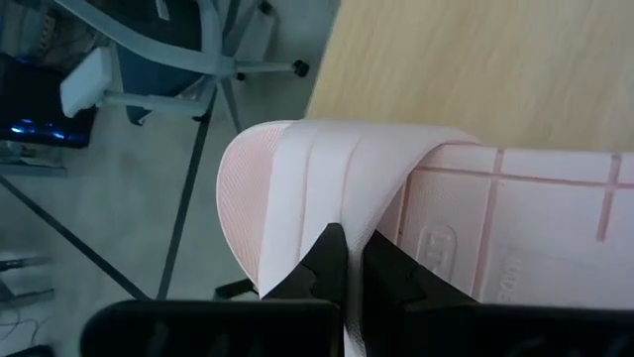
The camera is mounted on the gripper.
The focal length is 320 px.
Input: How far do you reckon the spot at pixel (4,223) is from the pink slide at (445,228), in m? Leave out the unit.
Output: 4.16
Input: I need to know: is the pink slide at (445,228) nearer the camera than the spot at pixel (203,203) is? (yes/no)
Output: Yes.
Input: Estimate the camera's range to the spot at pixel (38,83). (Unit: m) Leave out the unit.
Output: 2.05
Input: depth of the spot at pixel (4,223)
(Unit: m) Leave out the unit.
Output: 2.97
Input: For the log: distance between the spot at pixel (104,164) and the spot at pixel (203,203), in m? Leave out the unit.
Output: 1.04
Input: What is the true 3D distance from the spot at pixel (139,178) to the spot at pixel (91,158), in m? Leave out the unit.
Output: 0.62
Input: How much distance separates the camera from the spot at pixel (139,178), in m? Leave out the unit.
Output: 1.99
